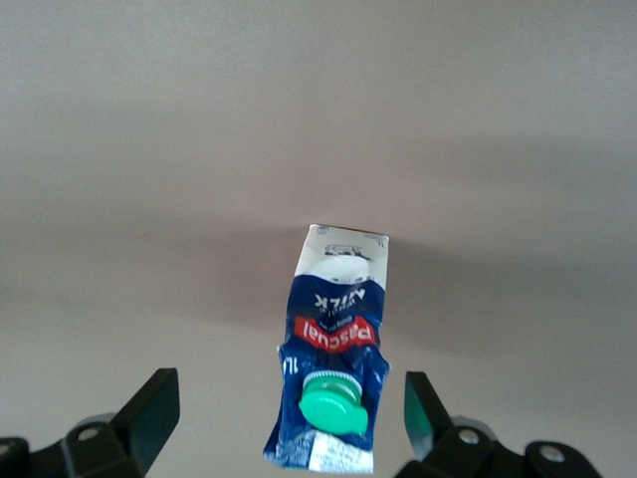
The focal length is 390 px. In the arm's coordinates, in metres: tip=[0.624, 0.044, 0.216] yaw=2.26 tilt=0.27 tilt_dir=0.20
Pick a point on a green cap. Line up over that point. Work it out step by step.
Green cap: at (330, 402)
Going straight down, the gripper lands at: (325, 266)
Gap right in the image: about 0.013 m
Gap up in the image: about -0.026 m
Image right, in the arm's axes = (cos(yaw), sin(yaw)) = (cos(2.26), sin(2.26)) = (-0.636, 0.772)
Image up, in the arm's axes = (-sin(yaw), cos(yaw)) = (-0.772, -0.636)
Move = gap right * image right + gap up * image up = 0.013 * (-0.636, 0.772) + (-0.026) * (-0.772, -0.636) = (0.012, 0.027) m
Target = tip + move = (0.624, 0.044) + (0.012, 0.027) = (0.636, 0.071) m
Distance to move = sqrt(0.012^2 + 0.027^2) = 0.030 m
Lined up to begin with (within 0.02 m)? 0.030 >= 0.02, so no
